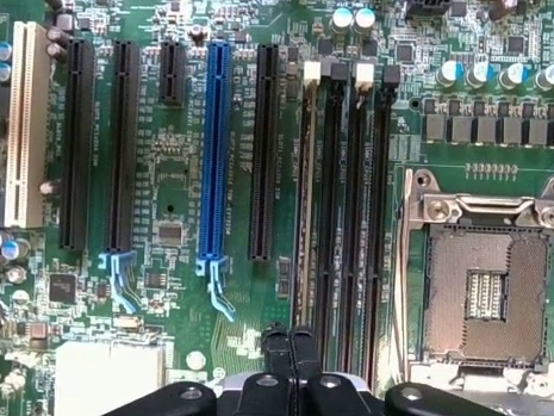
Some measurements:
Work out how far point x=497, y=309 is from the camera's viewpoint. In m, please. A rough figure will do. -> 0.20 meters or so.
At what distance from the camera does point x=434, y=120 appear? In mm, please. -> About 196 millimeters from the camera.
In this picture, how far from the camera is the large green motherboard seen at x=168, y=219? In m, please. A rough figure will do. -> Its depth is about 0.20 meters.
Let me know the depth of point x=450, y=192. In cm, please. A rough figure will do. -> 20 centimeters.
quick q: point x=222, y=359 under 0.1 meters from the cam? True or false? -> false
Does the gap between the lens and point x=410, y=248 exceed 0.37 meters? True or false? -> false
